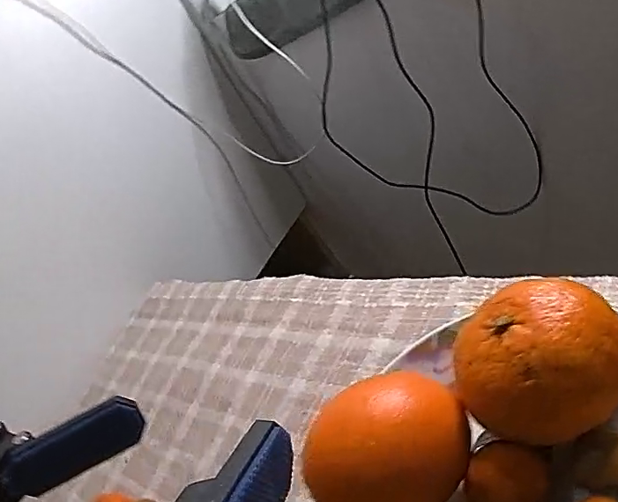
Of the pair the point at (x=108, y=320) and the point at (x=229, y=55), the one farther out is the point at (x=229, y=55).
In this photo, of the point at (x=454, y=232) and the point at (x=573, y=312), the more distant one is the point at (x=454, y=232).
Measured from the camera, the point at (x=545, y=105) is 50 cm away.
